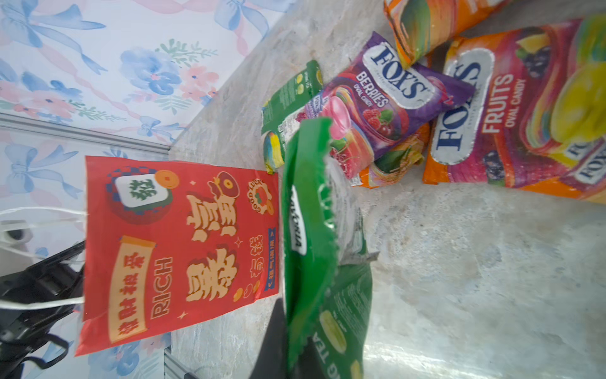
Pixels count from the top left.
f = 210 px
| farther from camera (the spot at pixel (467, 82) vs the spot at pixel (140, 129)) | The spot at pixel (140, 129) |
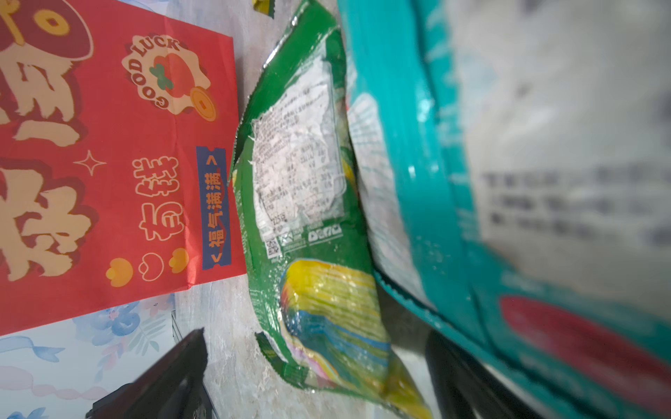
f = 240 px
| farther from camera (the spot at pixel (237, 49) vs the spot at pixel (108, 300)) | The spot at pixel (237, 49) |
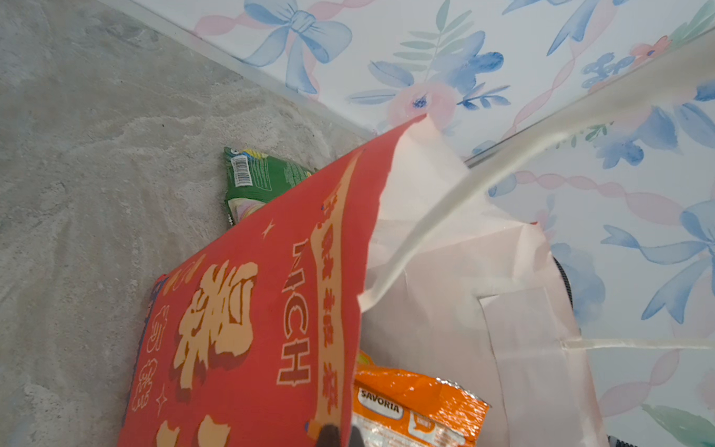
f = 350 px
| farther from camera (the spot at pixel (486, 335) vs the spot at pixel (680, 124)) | The spot at pixel (680, 124) |
